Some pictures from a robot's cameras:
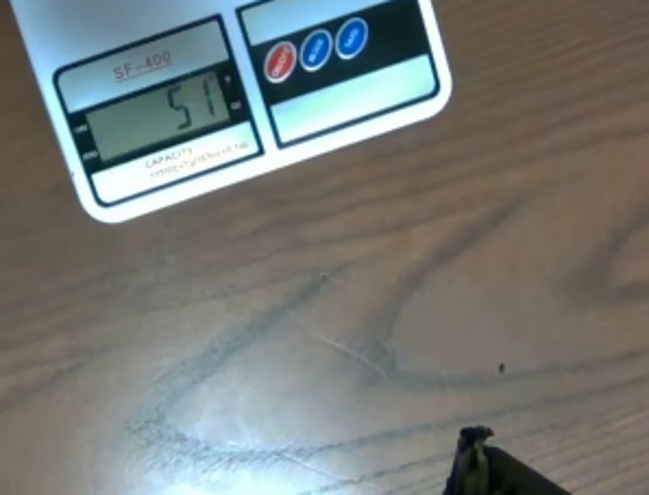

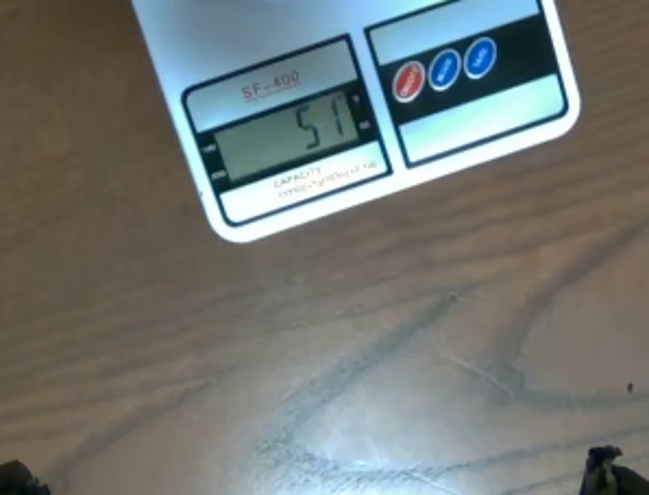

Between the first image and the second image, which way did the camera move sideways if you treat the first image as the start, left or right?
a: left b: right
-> a: left
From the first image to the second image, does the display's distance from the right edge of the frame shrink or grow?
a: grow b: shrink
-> b: shrink
